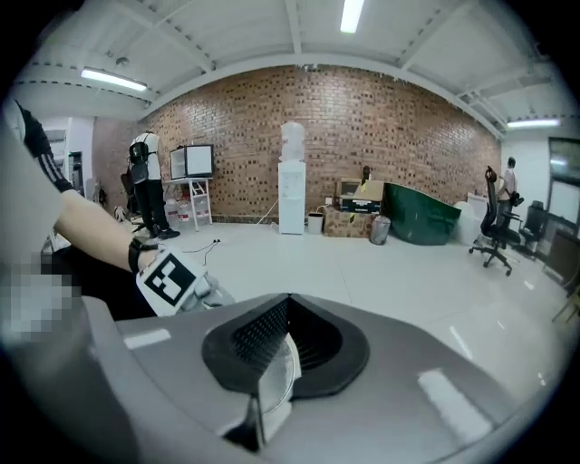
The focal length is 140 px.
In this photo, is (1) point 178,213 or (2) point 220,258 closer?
(2) point 220,258

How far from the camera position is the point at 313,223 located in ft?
5.418

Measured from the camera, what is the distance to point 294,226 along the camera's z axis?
5.364ft

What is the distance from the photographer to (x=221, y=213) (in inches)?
83.51

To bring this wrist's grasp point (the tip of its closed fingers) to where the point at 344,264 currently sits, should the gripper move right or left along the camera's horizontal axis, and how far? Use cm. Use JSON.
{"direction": "right", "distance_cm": 45.2}

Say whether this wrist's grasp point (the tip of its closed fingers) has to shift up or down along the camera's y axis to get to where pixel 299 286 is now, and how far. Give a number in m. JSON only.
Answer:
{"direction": "down", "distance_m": 0.325}

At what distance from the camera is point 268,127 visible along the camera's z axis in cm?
160.8

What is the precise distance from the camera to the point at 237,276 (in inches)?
35.39

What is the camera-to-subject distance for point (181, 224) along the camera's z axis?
5.784 ft

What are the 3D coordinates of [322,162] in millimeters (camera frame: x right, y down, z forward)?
(423, -874, 1717)

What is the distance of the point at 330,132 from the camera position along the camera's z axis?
156.7cm

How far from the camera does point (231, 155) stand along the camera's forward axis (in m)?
1.788

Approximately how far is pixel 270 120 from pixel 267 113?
11.9cm

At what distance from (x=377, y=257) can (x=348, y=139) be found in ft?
5.029

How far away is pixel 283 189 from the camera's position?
1503 mm

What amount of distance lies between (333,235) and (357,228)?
30.7 centimetres

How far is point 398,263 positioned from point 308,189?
1394 mm

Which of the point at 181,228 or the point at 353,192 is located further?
the point at 181,228

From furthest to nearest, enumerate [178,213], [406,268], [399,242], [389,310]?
[178,213] > [399,242] > [406,268] > [389,310]

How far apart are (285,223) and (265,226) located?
18.76 inches

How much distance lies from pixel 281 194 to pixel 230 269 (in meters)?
0.957

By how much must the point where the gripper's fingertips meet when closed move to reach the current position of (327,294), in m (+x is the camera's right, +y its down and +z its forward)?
(0.228, 0.348, 0.653)

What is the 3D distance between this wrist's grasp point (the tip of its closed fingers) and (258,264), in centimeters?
101.6

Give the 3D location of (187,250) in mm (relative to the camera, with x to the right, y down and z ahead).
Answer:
(-1066, 238, 1201)

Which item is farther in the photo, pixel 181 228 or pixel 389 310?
pixel 181 228

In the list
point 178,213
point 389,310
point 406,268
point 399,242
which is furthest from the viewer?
point 178,213

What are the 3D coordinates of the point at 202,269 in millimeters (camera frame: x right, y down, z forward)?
(-130, 62, 177)
